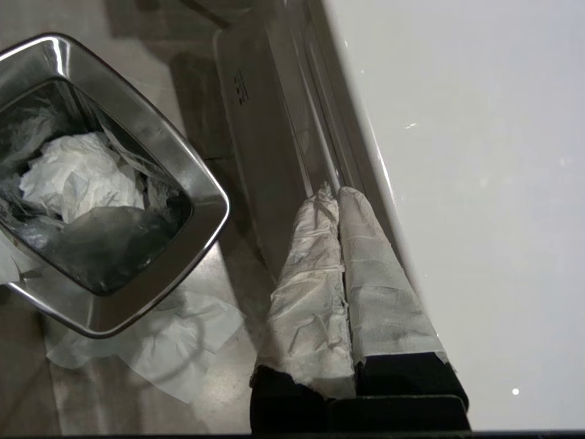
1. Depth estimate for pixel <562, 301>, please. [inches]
10.9 inches
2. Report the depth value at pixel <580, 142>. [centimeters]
29.0 centimeters
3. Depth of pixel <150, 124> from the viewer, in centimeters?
35.6 centimeters
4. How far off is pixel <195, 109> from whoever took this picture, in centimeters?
67.2 centimeters
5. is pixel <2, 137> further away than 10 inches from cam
Yes
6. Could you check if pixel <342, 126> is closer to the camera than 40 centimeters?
Yes
